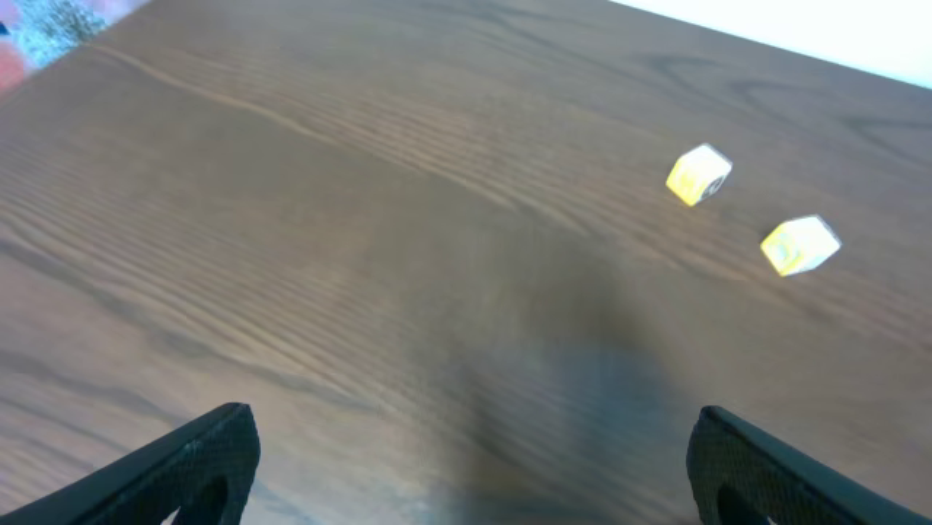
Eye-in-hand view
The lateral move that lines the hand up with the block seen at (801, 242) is 233 mm to the right.
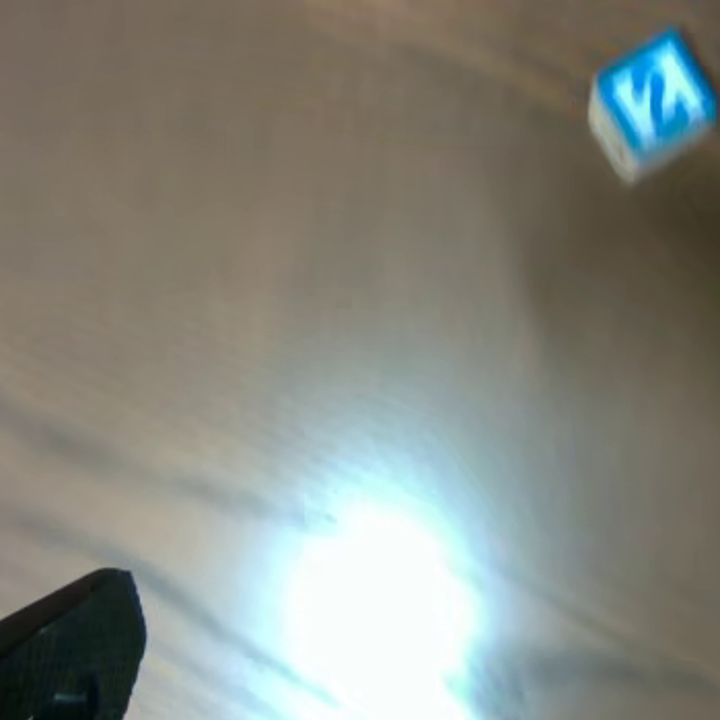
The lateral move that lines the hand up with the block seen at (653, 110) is 67 mm to the right.
